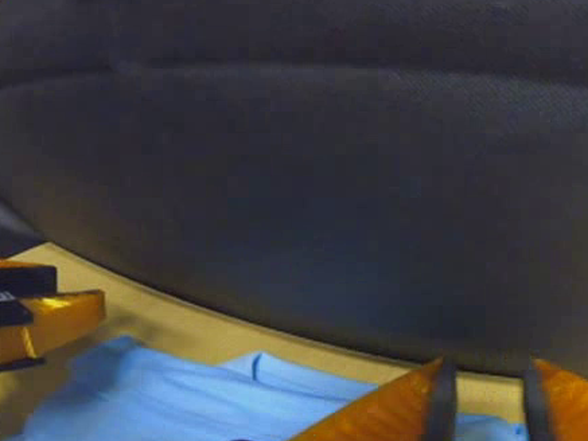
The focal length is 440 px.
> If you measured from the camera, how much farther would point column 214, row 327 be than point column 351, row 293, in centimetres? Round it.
around 11 cm
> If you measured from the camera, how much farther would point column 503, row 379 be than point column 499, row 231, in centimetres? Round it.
around 8 cm
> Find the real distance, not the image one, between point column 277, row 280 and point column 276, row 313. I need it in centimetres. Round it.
around 4 cm
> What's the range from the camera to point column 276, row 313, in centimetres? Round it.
around 31 cm
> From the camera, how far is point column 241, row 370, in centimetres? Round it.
around 30 cm
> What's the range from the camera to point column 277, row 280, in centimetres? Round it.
around 28 cm
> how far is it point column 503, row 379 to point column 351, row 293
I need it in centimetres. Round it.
around 13 cm
